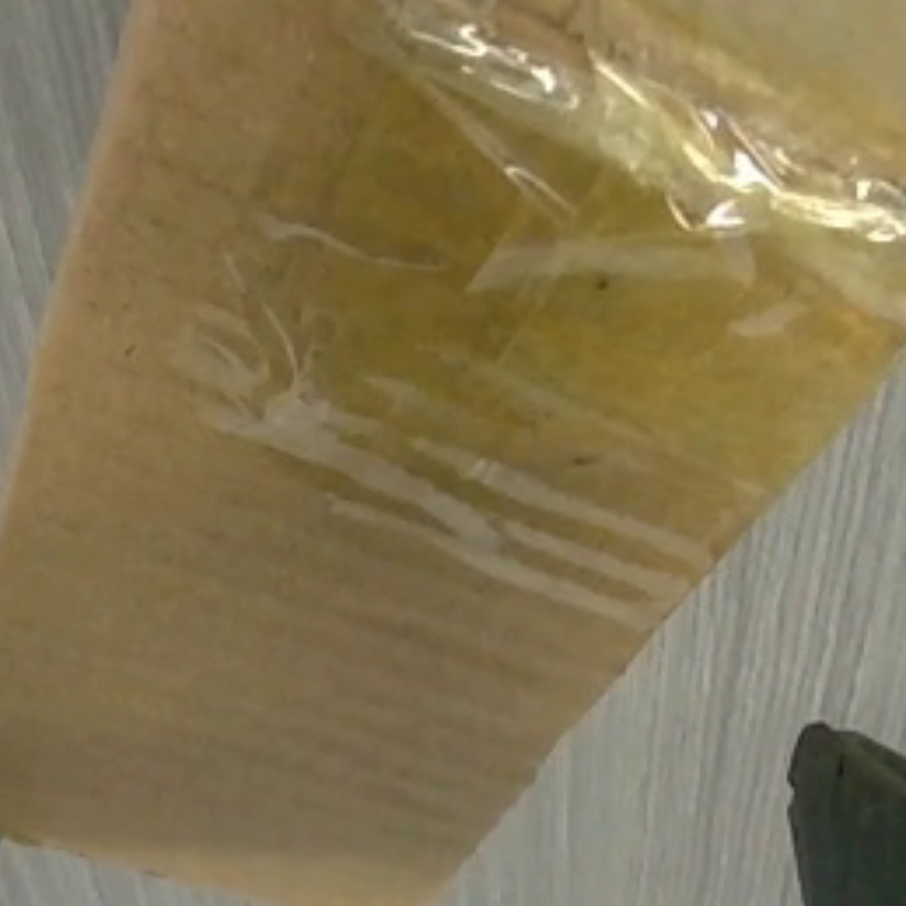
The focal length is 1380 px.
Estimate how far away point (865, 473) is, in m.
0.310
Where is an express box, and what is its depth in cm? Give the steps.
Pixel: (456, 404)
Edge pixels: (81, 203), (855, 410)
Span in pixels = sqrt((855 - 81)**2 + (410 - 203)**2) = 801 px
Actual span ~ 5.3 cm
Distance = focal length * actual span / span in pixels = 1380 * 5.3 / 801 = 9.1 cm
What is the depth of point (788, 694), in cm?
35.7
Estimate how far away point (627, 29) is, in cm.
7.3
